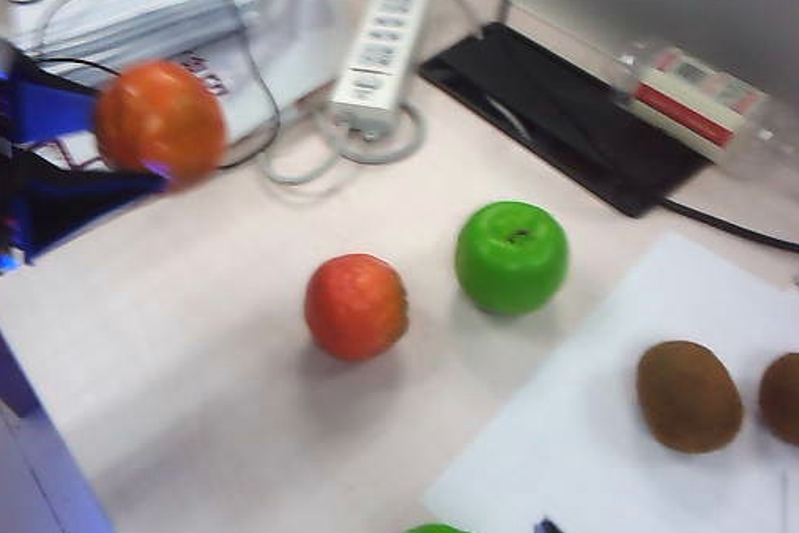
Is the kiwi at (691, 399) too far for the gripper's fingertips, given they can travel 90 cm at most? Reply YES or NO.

NO

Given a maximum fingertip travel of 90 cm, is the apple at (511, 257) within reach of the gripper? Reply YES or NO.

YES

